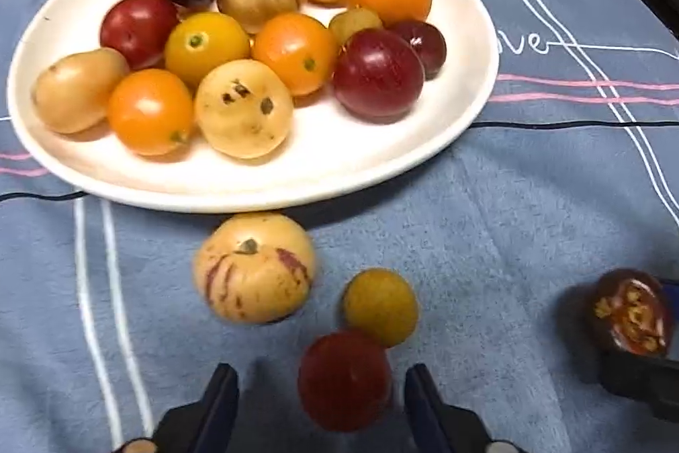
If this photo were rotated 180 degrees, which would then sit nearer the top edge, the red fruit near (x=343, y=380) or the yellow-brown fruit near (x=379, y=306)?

the red fruit

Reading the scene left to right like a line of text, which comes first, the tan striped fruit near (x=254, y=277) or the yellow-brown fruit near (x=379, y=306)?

the tan striped fruit

